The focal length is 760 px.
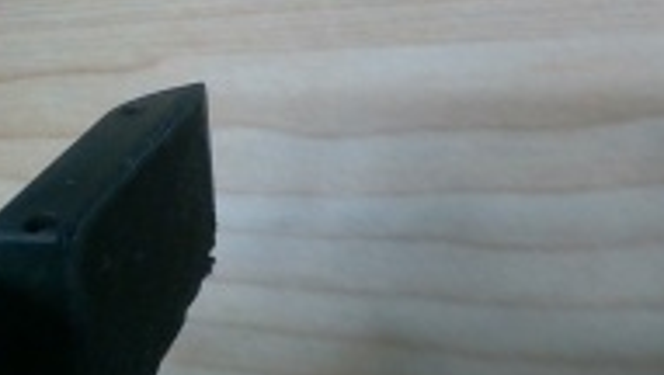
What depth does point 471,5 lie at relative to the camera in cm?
14.0

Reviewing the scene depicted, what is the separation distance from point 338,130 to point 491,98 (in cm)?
2.8

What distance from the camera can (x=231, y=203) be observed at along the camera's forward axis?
138 mm

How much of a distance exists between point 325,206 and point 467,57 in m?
0.038

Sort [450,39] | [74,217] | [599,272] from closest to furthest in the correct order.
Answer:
[74,217] < [599,272] < [450,39]

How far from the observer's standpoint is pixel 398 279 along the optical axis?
0.402 ft

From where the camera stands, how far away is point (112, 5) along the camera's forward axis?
168 millimetres

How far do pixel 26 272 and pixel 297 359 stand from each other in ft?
0.200

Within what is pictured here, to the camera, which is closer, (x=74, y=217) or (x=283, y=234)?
(x=74, y=217)

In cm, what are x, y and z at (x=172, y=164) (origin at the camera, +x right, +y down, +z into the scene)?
(-1.8, -0.3, 8.9)

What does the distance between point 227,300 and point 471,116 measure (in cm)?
5.2

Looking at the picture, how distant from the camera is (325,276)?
127mm

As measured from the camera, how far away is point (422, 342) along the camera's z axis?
0.385ft

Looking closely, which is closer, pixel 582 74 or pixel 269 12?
pixel 582 74

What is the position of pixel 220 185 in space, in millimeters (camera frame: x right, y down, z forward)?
(-20, -1, 140)

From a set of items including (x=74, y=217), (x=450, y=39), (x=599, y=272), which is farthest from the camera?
(x=450, y=39)

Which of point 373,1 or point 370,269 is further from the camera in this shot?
point 373,1

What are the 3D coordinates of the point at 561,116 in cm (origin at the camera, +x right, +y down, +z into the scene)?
(3.9, -1.2, 12.5)

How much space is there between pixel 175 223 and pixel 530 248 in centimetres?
5.7

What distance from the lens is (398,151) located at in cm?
13.2

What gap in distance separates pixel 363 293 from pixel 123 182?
0.184 ft

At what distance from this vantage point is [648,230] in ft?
0.372

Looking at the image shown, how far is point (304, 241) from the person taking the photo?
0.130 metres
